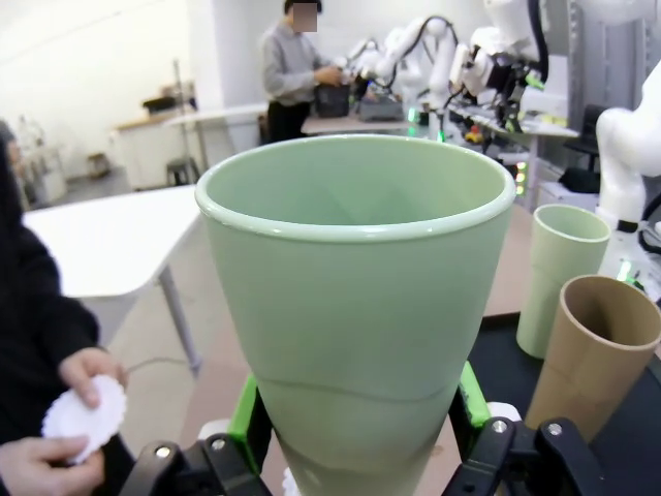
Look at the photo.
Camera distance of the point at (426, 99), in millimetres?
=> Maybe 2457 mm.
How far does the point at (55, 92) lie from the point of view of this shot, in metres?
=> It's 3.637 m away.
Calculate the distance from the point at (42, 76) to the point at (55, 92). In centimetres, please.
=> Roughly 33.2 cm in a straight line.
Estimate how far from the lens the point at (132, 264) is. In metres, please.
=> It's 0.660 m away.
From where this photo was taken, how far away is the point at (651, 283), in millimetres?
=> The camera is 641 mm from the point at (651, 283).
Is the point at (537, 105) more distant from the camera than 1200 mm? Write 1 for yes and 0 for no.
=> 1
